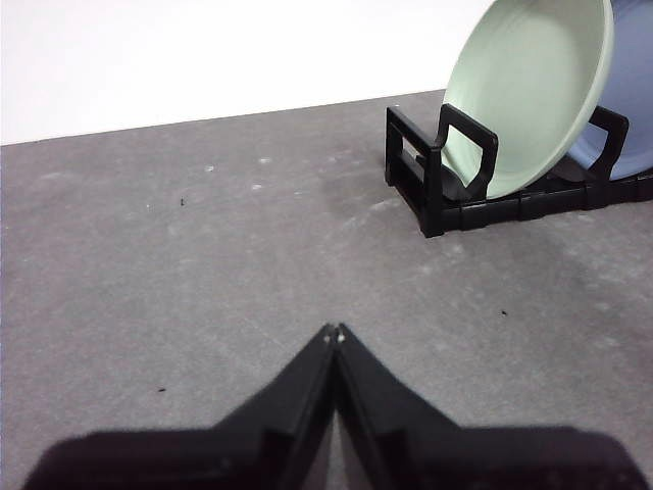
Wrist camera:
1. The rack at pixel 418,179 and the spot at pixel 599,32: which is further from the camera? Tell me briefly.
That's the rack at pixel 418,179.
2. does the green plate at pixel 531,92 sit closer to the lens than the spot at pixel 386,41 does
(Y/N)
Y
3. Camera distance of the spot at pixel 293,35? Tell me briefly.
Looks like 26.5 inches.
4. Given the spot at pixel 307,223 and the spot at pixel 20,301, return the one farther from the camera. Tell me briefly.
It's the spot at pixel 307,223.
